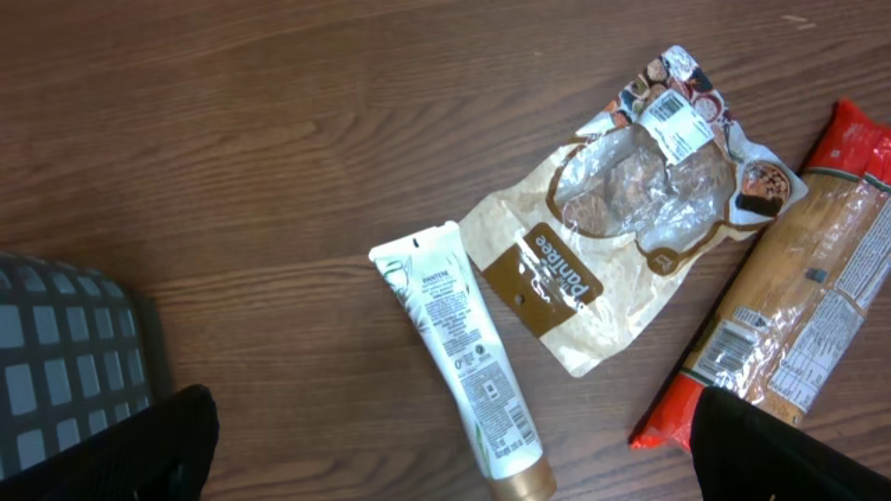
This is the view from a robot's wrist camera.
### After a horizontal mirror of the image, is the tube found to the left or right of the packet @ (586, 241)?
right

### If this photo were mirrored left to right, would the packet @ (586, 241) end up on the right half?
no

